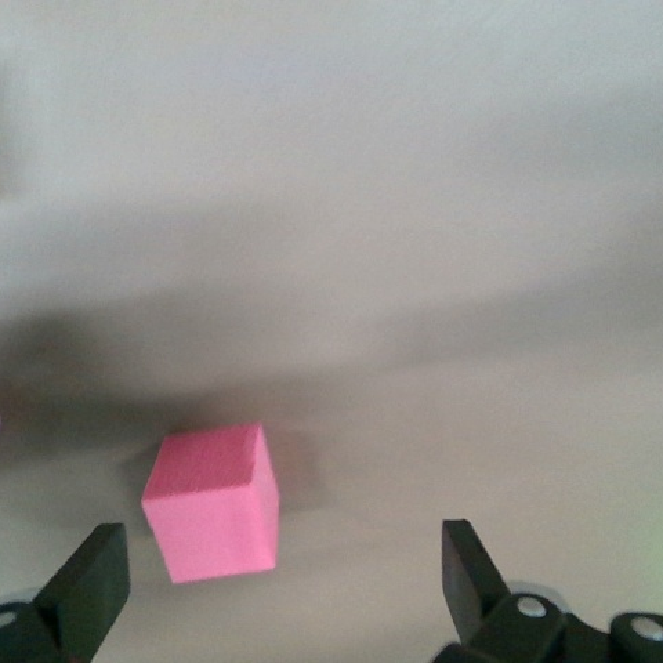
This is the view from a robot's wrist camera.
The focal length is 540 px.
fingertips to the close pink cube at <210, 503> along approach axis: 11 centimeters.
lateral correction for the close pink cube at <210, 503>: Left.
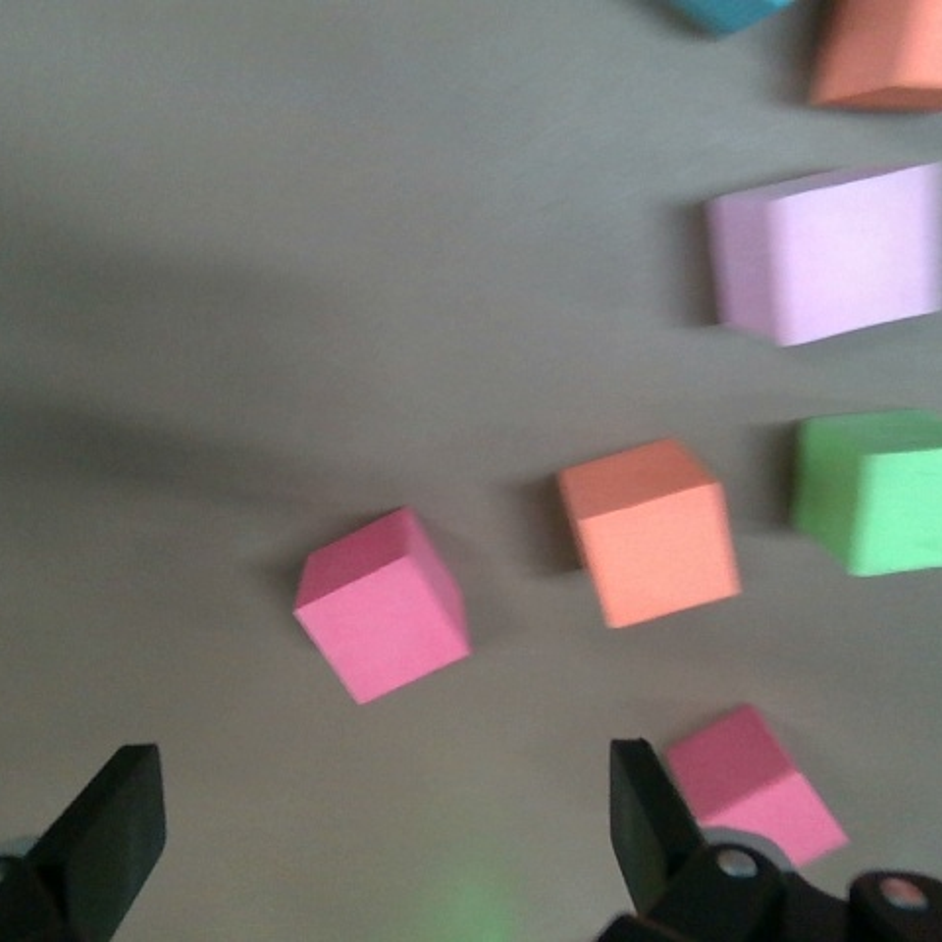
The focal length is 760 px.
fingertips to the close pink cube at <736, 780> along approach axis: 22 centimeters.
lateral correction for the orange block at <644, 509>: Right.
